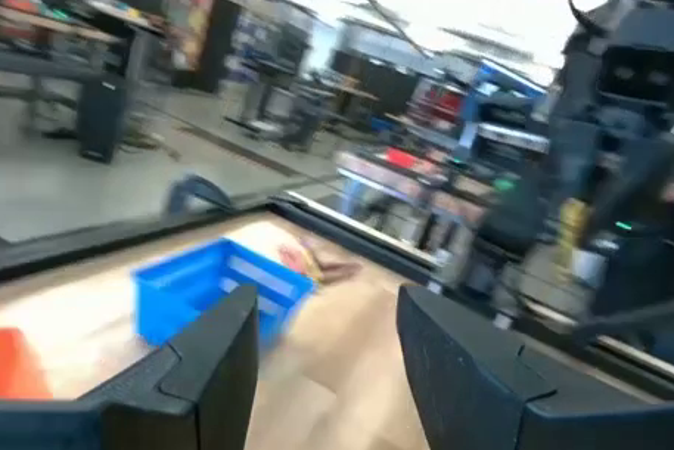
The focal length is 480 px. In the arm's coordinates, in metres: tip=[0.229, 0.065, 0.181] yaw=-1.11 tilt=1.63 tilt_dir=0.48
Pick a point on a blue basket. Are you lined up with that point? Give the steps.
Blue basket: at (186, 282)
Spot straight below the gripper: below the image
Error right in the image ≈ -0.066 m
Error up in the image ≈ 0.321 m
Image right, in the arm's axes = (cos(yaw), sin(yaw)) = (cos(-1.11), sin(-1.11)) = (0.445, -0.896)
Image up, in the arm's axes = (-sin(yaw), cos(yaw)) = (0.896, 0.445)
Move = error right × image right + error up × image up = -0.066 × (0.445, -0.896) + 0.321 × (0.896, 0.445) = (0.258, 0.202) m
New position = tip + move = (0.229, 0.065) + (0.258, 0.202) = (0.487, 0.267) m
Distance to move = √(0.258² + 0.202²) = 0.328 m
Lined up (within 0.02 m)? 0.328 ≥ 0.02, so no
